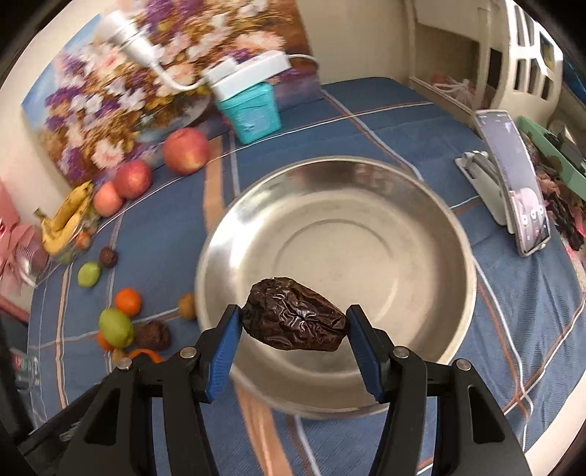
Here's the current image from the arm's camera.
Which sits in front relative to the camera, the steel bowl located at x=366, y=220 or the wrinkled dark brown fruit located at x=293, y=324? the wrinkled dark brown fruit
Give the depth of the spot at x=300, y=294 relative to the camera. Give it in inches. about 4.3 in
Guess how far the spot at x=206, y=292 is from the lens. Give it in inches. about 7.1 in
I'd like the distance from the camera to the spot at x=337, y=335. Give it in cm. about 9.9 cm
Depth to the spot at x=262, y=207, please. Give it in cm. about 22.7 cm
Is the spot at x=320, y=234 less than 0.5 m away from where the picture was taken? yes
